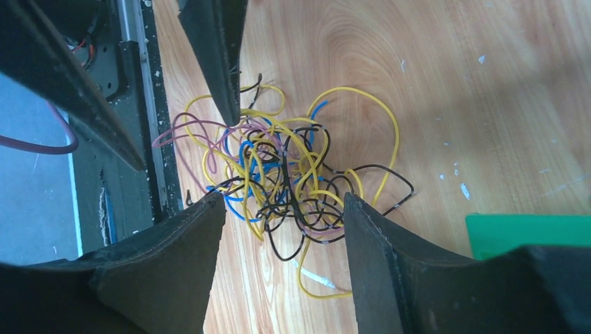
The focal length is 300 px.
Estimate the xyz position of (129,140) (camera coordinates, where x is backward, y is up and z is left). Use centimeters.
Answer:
(-11.9, 1.0, 6.5)

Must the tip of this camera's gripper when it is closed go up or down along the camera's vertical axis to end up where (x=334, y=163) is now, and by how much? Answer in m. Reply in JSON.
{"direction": "up", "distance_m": 0.019}

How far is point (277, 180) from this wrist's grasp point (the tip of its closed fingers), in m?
0.026

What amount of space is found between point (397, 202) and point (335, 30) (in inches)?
4.61

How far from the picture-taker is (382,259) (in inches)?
3.11

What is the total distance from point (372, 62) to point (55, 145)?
0.381 m

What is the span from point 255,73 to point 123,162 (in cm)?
17.2

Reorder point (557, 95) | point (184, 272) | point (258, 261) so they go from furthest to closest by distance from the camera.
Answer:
1. point (258, 261)
2. point (557, 95)
3. point (184, 272)

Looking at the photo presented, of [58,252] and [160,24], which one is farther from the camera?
[58,252]

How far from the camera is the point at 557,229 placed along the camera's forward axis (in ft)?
0.310

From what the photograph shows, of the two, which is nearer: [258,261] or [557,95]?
[557,95]

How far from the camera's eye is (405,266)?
6.3 centimetres

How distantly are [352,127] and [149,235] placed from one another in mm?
136

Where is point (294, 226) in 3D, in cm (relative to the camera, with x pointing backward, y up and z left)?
(-20.7, -4.2, -0.1)

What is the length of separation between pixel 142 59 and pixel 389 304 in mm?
322

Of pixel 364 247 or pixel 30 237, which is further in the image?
pixel 30 237

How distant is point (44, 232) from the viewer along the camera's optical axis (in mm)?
364

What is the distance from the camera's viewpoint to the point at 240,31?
11.7 cm

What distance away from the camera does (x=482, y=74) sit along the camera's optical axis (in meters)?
0.156

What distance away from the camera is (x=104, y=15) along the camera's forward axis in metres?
0.308

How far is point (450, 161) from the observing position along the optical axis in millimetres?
162

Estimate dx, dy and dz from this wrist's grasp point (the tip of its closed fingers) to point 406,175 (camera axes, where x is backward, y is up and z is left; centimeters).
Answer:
(-2.4, 1.2, -7.2)

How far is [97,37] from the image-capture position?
31.2 centimetres

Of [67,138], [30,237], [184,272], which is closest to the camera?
[184,272]

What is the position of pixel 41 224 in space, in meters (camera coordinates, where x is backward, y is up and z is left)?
(-0.367, -0.073, 0.311)

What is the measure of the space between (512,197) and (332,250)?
0.339ft

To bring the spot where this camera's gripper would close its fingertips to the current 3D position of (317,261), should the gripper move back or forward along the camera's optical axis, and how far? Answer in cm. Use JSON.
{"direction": "forward", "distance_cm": 4.8}
